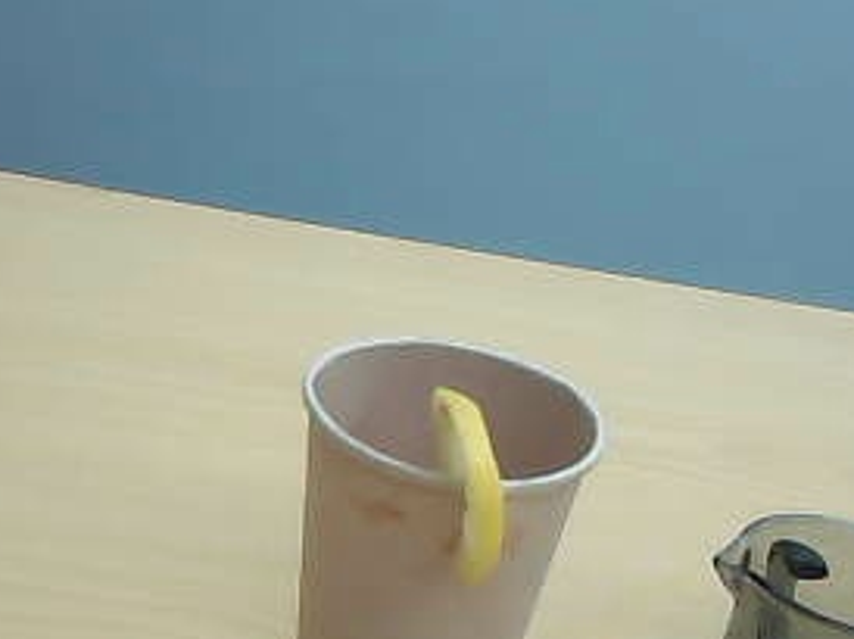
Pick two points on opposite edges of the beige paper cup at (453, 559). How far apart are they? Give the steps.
Physical size ≈ 6.0 cm
Endpoints: (303, 553), (549, 563)
Size in the image = √((549 − 303)² + (563 − 553)²) = 246 px
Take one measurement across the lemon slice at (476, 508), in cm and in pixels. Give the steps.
Physical size ≈ 4.0 cm
Endpoints: (457, 391), (487, 575)
Size in the image = √((487 − 457)² + (575 − 391)²) = 186 px
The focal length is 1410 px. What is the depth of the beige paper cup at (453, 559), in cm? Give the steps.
Distance = focal length × physical size / size in the image = 1410 × 6.0 / 246 = 34.4 cm
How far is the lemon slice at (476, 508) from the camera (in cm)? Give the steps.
Distance = focal length × physical size / size in the image = 1410 × 4.0 / 186 = 30.3 cm
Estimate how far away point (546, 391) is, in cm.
36.8
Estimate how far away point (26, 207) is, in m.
0.661
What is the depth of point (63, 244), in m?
0.629
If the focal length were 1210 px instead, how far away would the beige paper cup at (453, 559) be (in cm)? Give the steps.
Distance = focal length × physical size / size in the image = 1210 × 6.0 / 246 = 29.5 cm
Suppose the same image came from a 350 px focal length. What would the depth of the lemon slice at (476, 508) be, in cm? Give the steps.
Distance = focal length × physical size / size in the image = 350 × 4.0 / 186 = 7.5 cm
